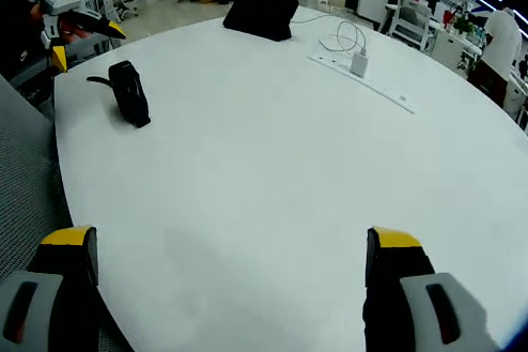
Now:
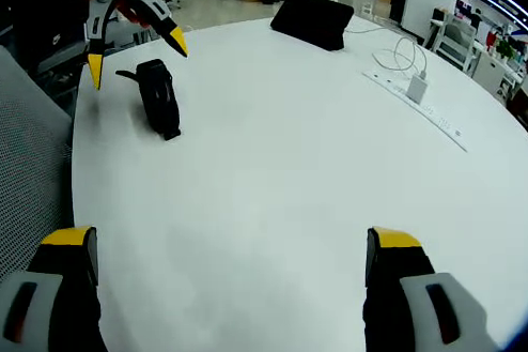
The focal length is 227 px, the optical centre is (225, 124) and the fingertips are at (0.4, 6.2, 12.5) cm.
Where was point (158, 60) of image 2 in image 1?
[126, 61]
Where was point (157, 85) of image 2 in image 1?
[128, 81]
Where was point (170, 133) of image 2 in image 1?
[142, 122]
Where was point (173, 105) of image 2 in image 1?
[142, 98]
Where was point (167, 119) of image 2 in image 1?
[138, 111]
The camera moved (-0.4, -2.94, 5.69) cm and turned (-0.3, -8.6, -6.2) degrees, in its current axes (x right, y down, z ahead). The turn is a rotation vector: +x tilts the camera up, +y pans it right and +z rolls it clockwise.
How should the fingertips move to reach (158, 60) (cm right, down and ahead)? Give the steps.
In image 1: (126, 61)
Lens distortion: too large to triangulate
Estimated depth: about 30.4 cm
Right of the camera: about -9.5 cm
Down from the camera: about -9.0 cm
From the fingertips = (right, down, depth) - fingertips = (-9.5, -9.0, 30.4) - (0.4, 6.2, 12.5) = (-9.9, -15.2, 17.9) cm
If I closed now, would that point be between the fingertips? no
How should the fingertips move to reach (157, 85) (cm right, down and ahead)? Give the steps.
In image 1: (128, 81)
Lens distortion: too large to triangulate
Estimated depth: about 28.2 cm
Right of the camera: about -8.8 cm
Down from the camera: about -5.1 cm
From the fingertips = (right, down, depth) - fingertips = (-8.8, -5.1, 28.2) - (0.4, 6.2, 12.5) = (-9.2, -11.3, 15.7) cm
If I closed now, would that point be between the fingertips? no
